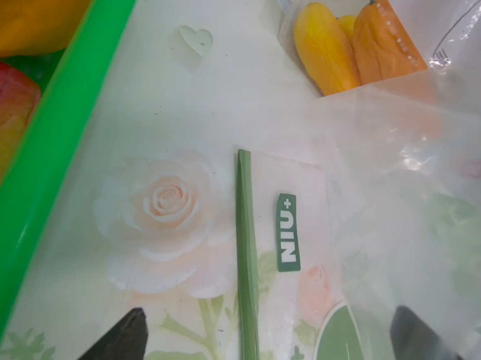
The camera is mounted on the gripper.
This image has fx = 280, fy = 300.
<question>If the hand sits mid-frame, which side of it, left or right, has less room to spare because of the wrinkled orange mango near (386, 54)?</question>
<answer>right</answer>
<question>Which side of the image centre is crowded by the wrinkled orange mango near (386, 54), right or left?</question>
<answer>right</answer>
